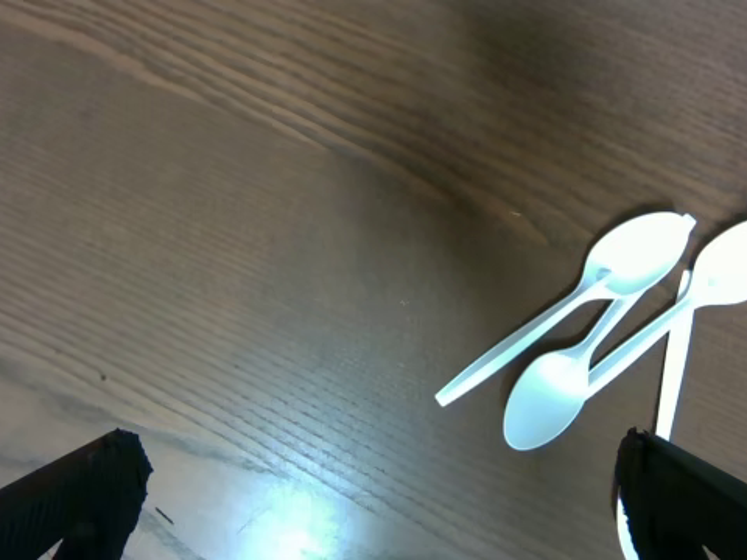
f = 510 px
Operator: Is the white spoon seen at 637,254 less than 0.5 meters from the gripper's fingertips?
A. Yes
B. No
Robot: A
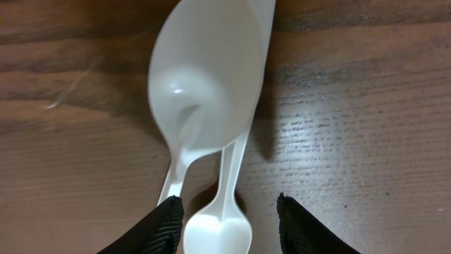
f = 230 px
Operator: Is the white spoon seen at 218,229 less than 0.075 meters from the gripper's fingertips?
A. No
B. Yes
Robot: B
